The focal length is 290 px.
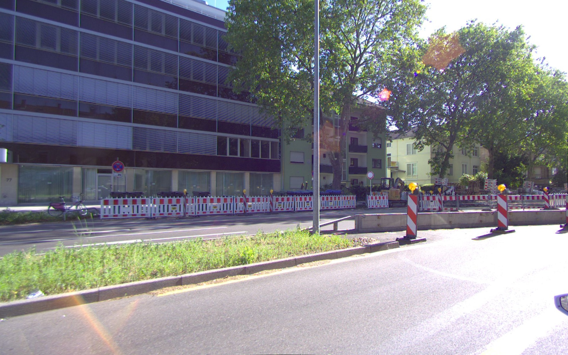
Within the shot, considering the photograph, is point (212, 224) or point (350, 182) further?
point (350, 182)

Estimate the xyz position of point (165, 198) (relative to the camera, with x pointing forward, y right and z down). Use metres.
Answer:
(14.96, -6.19, 0.93)

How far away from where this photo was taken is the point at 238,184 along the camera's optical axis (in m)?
30.2

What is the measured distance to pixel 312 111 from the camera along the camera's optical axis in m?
7.95

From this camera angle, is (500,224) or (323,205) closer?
(500,224)

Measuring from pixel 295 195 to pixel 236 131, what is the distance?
494 inches

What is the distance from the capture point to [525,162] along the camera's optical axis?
53352 millimetres

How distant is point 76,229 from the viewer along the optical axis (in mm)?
10013

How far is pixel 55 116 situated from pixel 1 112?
2.86 meters

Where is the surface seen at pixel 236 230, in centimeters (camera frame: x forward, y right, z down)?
(931, -159, 155)

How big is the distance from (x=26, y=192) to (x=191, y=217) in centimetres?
1522

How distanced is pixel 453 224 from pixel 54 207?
59.5 ft

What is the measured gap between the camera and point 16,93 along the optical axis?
65.7 feet

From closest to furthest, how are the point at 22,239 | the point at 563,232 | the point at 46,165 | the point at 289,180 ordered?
the point at 22,239
the point at 563,232
the point at 46,165
the point at 289,180

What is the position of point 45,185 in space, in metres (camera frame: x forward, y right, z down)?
(21.62, -17.87, 0.43)

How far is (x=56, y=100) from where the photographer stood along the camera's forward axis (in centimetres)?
2129

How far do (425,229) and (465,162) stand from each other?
5212 centimetres

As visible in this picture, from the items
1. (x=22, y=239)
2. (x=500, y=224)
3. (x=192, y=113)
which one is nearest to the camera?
(x=22, y=239)

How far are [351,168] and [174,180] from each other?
73.4 ft

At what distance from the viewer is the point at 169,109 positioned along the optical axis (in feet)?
83.6

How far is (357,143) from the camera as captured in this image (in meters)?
40.9

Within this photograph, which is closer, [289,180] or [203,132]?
[203,132]

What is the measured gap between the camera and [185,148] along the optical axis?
85.9 ft
